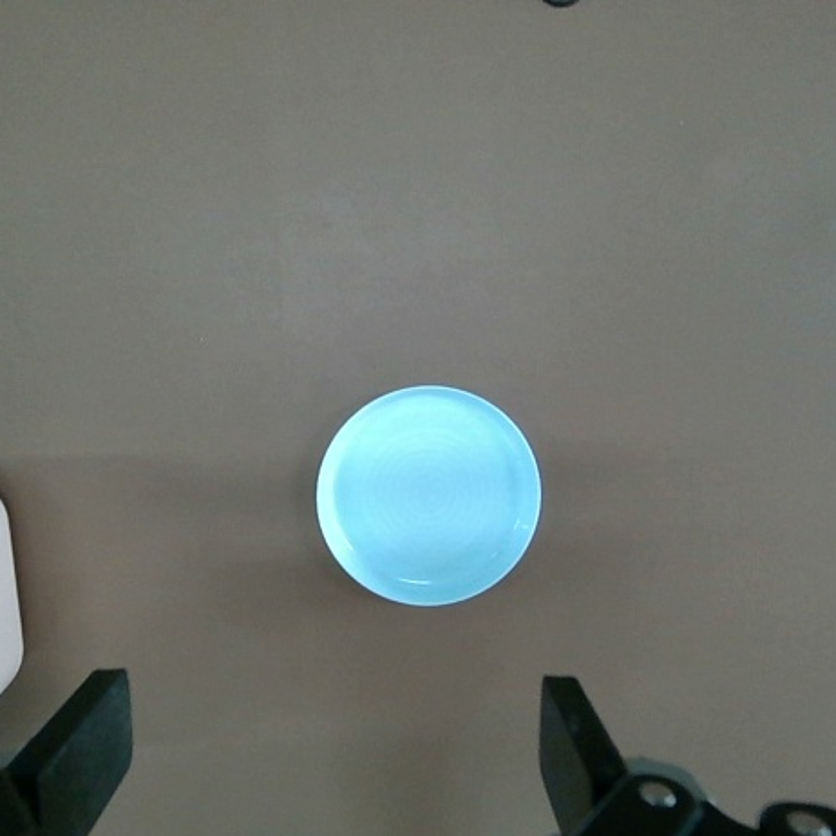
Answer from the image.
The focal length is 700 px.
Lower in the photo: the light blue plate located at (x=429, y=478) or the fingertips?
the fingertips
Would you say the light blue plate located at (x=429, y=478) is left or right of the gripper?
right
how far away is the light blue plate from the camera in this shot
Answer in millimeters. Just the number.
587
